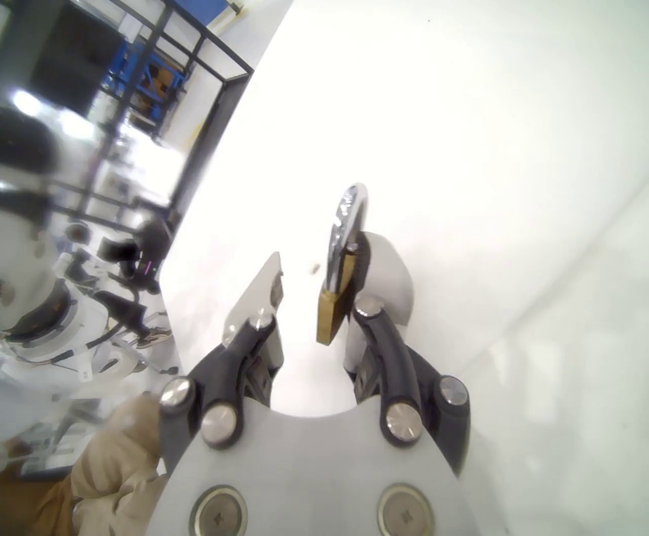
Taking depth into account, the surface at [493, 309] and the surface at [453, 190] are 6.7 cm apart.
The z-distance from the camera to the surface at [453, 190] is 13.6 cm.
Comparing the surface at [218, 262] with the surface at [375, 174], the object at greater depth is the surface at [218, 262].
